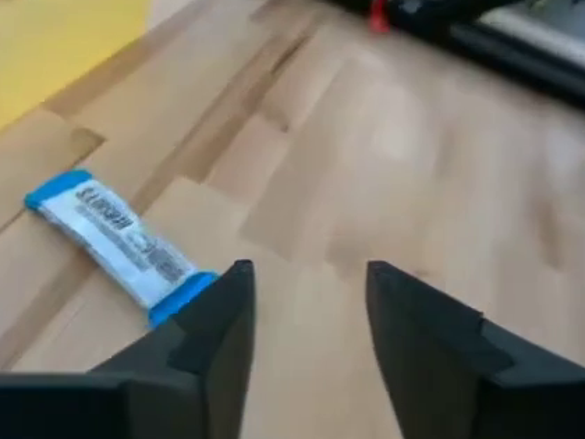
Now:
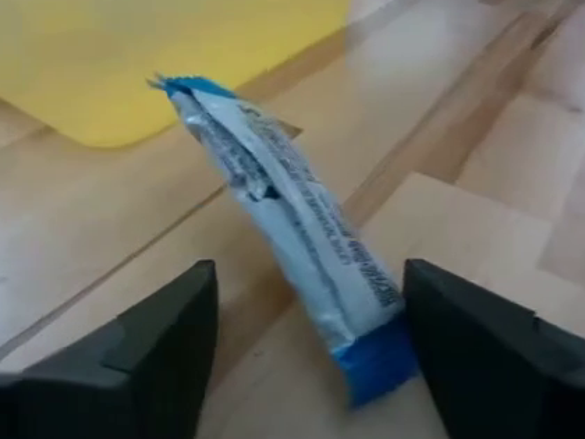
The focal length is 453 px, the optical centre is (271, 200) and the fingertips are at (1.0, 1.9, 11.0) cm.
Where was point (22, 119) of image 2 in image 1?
out of view
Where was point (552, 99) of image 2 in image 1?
[274, 118]
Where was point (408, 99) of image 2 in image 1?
[184, 112]
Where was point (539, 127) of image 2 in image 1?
[261, 141]
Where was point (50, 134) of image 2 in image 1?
out of view
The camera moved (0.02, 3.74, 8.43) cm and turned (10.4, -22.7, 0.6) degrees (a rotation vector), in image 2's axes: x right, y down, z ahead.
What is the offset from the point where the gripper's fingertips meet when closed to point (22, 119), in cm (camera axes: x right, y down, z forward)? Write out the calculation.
Same point in image 1: out of view, so can't triangulate
Estimated depth ≈ 17.4 cm
Right of the camera = (x - centre x) · depth / focal length = (22 - 271) · 17.4 / 453 = -9.6 cm
Down from the camera = (y - centre y) · depth / focal length = (119 - 200) · 17.4 / 453 = -3.1 cm
From the fingertips = (right, down, depth) - fingertips = (-9.6, -3.1, 17.4) - (1.0, 1.9, 11.0) = (-10.6, -5.0, 6.4) cm
If I closed now, would that point be between the fingertips? no
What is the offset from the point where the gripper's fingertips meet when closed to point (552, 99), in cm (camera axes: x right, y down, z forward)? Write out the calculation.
Same point in image 1: (274, 118)
Lens distortion: small
Without the rotation = (274, 118) rotated by (-10.4, 22.7, -0.6) degrees = (462, 198)
Parallax in y = 198 - 99 = 99 px
Pixels from centre = 198 - 200 = -2 px
Depth = (focal length · move down - pixels from centre · move ahead) / parallax = (453 · 3.74 - (-2) · 8.43) / 99 = (1694.22 - (-16.86)) / 99 = 1711.08 / 99 = 17.3 cm
Right of the camera ≈ 10.9 cm
Down from the camera ≈ -3.9 cm
From the fingertips = (right, down, depth) - fingertips = (10.9, -3.9, 17.3) - (1.0, 1.9, 11.0) = (9.9, -5.8, 6.3) cm
If I closed now, would that point be between the fingertips? no
